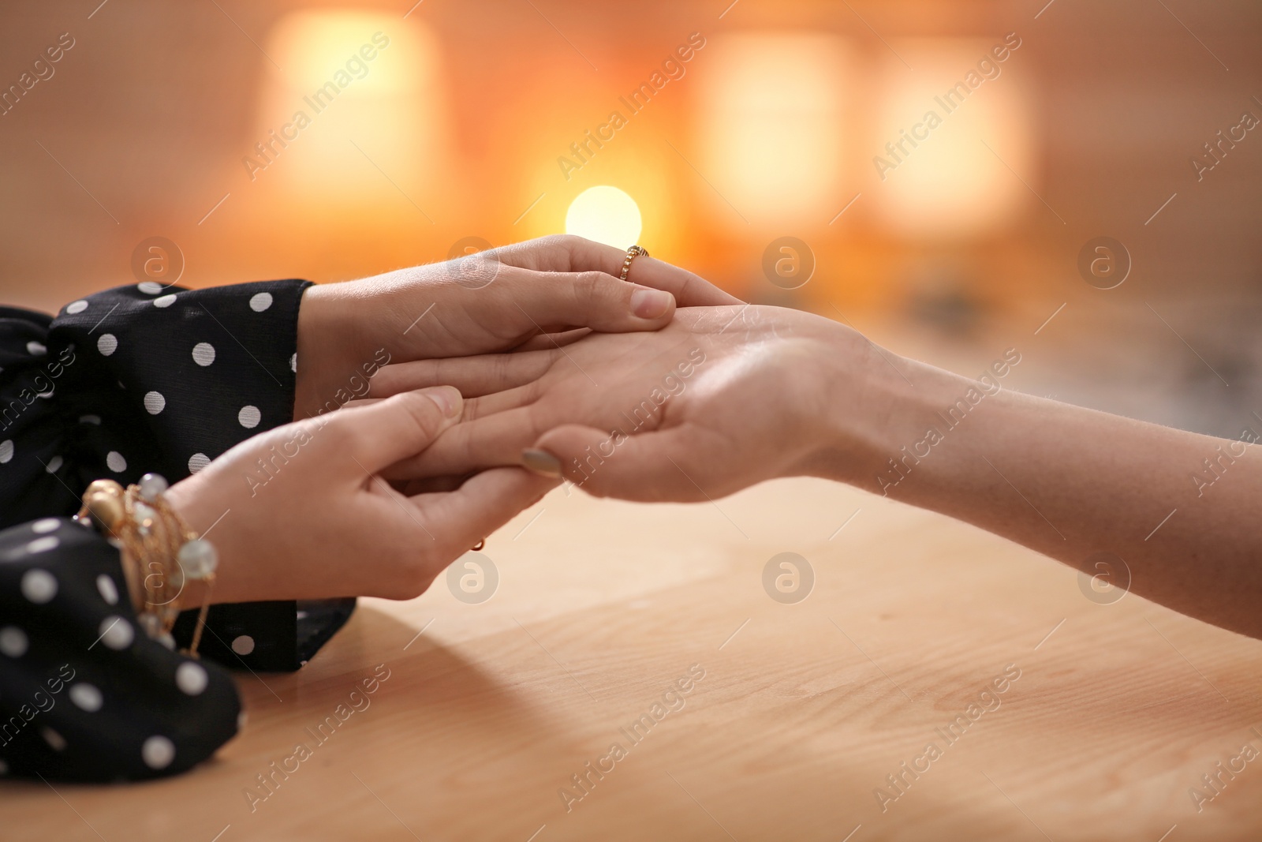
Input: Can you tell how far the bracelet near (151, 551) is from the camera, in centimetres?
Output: The depth is 42.0 centimetres.
